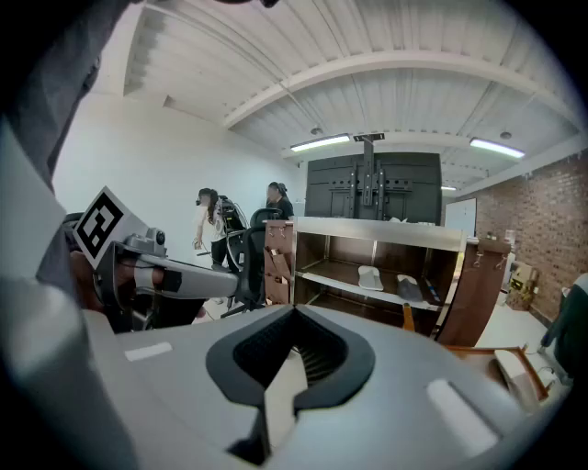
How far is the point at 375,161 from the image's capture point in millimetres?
984

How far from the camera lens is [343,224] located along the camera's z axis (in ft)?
1.922

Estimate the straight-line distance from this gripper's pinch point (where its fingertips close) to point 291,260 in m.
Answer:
0.691

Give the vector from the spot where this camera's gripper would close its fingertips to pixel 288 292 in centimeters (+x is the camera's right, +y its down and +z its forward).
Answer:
(-3.5, 29.8, 72.9)

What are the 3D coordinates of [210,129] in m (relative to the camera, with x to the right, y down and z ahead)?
(-1.563, -1.996, 1.971)

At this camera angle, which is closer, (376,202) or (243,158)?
(376,202)

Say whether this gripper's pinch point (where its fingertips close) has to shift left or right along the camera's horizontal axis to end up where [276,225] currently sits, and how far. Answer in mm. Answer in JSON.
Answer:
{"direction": "left", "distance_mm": 104}

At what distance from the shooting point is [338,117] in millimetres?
2013

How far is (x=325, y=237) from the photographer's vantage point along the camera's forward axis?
110.1 centimetres

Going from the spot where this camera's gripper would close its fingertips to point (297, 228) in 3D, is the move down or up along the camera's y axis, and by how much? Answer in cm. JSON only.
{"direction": "up", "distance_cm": 9.7}

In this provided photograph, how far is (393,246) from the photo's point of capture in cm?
82.4

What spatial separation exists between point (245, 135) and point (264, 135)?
1.327ft

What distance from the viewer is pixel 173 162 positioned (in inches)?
63.46

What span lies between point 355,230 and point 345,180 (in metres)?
0.742

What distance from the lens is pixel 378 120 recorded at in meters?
1.890

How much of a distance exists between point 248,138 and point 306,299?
338.1cm

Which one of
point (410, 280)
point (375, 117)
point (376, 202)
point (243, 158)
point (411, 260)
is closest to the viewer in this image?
point (410, 280)

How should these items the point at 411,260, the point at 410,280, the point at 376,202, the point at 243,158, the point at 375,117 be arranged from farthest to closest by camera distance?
the point at 243,158 → the point at 375,117 → the point at 376,202 → the point at 411,260 → the point at 410,280

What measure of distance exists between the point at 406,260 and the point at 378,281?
396 millimetres

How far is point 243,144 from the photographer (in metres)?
2.589

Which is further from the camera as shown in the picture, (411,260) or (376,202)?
(376,202)

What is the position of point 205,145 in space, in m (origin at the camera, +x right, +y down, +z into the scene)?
(-1.600, -1.637, 1.965)

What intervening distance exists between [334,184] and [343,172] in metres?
0.139

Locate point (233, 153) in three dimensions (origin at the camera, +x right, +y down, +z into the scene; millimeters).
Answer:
(-1242, -1695, 2450)

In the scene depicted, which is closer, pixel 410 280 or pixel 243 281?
pixel 410 280

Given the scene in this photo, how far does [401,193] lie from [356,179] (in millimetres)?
381

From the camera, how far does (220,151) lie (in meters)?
2.225
